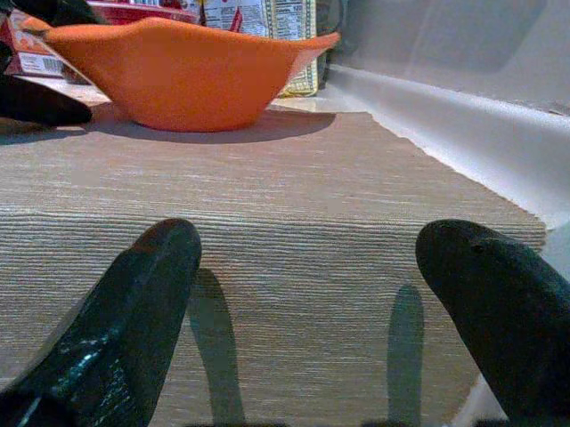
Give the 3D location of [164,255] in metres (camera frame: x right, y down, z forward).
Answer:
(-0.026, 0.010, 0.077)

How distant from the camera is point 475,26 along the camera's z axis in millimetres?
209

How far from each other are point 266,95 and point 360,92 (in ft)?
0.671

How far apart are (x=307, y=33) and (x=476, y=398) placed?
395 mm

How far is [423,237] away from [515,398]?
41 millimetres

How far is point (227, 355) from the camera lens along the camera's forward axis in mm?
138

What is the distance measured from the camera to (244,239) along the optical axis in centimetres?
11.7

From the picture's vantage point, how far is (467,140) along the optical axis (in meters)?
0.194

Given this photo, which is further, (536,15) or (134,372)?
(536,15)

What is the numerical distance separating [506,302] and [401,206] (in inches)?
2.57

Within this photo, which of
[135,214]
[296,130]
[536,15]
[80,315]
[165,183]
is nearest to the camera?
[80,315]

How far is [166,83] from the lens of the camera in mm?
189

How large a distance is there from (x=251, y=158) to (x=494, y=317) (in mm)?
130

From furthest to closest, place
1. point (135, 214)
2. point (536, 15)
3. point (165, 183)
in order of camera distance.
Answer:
1. point (536, 15)
2. point (165, 183)
3. point (135, 214)

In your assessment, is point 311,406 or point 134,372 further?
point 311,406

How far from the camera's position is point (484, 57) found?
20.0cm

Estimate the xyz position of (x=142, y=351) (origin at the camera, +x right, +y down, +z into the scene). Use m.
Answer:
(-0.025, 0.026, 0.064)

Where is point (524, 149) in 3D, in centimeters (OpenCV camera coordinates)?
(10.4, -2.6, 15.6)

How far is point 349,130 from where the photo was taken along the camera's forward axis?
256 mm

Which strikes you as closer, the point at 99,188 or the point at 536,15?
the point at 99,188

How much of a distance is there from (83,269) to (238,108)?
5.37 inches

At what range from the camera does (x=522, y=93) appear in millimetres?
171

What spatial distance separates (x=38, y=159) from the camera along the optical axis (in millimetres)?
156
